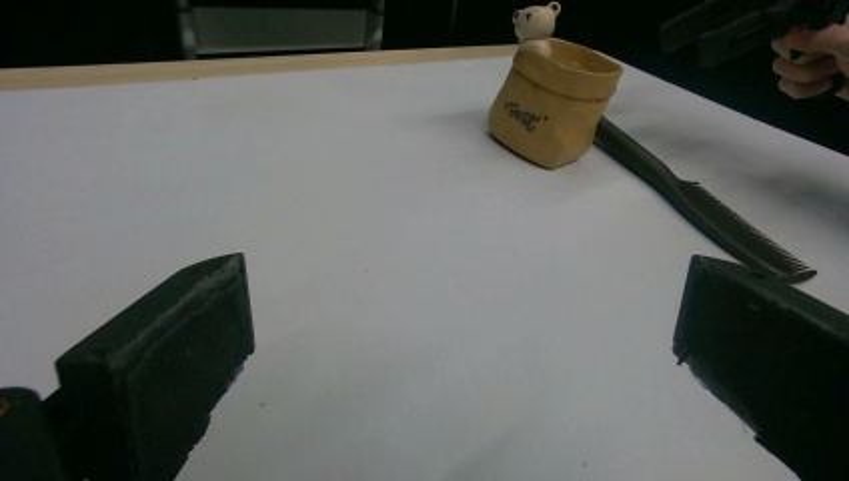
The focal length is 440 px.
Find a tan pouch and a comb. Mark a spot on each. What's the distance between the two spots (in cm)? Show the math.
Tan pouch: pixel (557, 89), depth ≈ 30.2 cm
Comb: pixel (711, 217), depth ≈ 31.1 cm
Offset in the image plane ≈ 14.5 cm
Depth offset = 31.1 - 30.2 = 0.9 cm
Distance = sqrt(offset in the image plane^2 + depth offset^2) = sqrt(14.5^2 + 0.9^2) = 14.5 cm
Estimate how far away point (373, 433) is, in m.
0.157
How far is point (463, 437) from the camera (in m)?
0.163
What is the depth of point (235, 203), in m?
0.241
